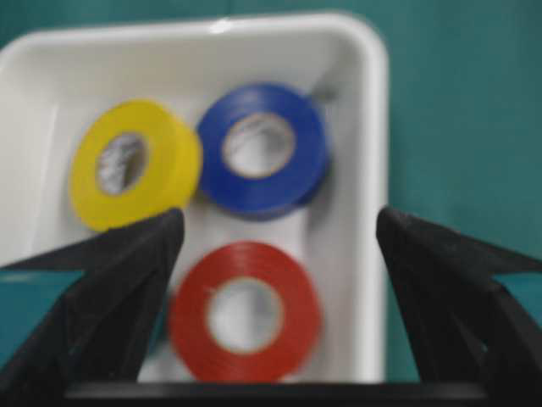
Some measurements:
**So how far away from us is the red roll at pixel column 246, row 309 in this picture? Round it.**
28cm.

**So how far away from us is the spot at column 508, row 348 in this picture? Round it.**
9cm.

**So how far away from us is the spot at column 26, row 114 in this picture? Round it.**
31cm.

